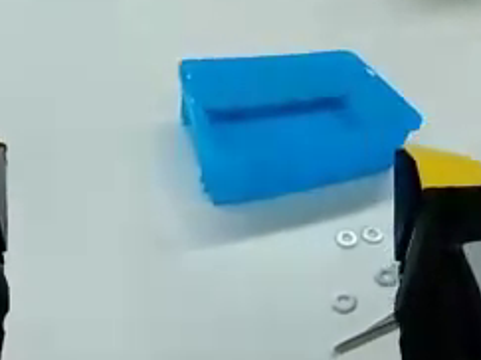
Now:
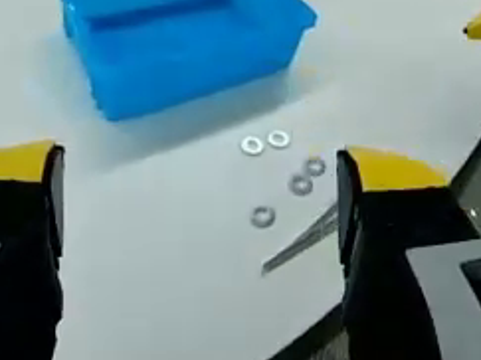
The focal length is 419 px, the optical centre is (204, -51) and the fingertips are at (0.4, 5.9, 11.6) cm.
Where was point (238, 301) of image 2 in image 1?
out of view
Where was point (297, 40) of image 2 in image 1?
[402, 142]
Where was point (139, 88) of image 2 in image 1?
[247, 177]
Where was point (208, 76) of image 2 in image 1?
[313, 172]
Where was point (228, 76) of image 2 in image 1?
[332, 173]
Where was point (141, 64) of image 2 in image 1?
[252, 156]
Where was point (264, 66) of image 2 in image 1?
[367, 166]
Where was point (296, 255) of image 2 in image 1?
[370, 340]
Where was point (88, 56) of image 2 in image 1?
[202, 144]
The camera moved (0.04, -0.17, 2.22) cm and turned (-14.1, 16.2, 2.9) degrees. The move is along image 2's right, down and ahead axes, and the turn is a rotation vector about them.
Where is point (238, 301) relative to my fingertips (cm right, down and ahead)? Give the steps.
In image 1: out of view, so can't triangulate
Estimated depth ≈ 15.4 cm
Right of the camera ≈ 1.7 cm
Down from the camera ≈ 17.6 cm
From the fingertips = (right, down, depth) - fingertips = (1.7, 17.6, 15.4) - (0.4, 5.9, 11.6) = (1.3, 11.7, 3.8) cm
Would closing now pinch that exact spot? no
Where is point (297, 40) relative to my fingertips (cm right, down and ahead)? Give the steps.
In image 1: (402, 142)
Lens distortion: too large to triangulate
Estimated depth ≈ 30.7 cm
Right of the camera ≈ 7.1 cm
Down from the camera ≈ 6.9 cm
From the fingertips = (right, down, depth) - fingertips = (7.1, 6.9, 30.7) - (0.4, 5.9, 11.6) = (6.7, 1.0, 19.1) cm
Would closing now pinch that exact spot? no
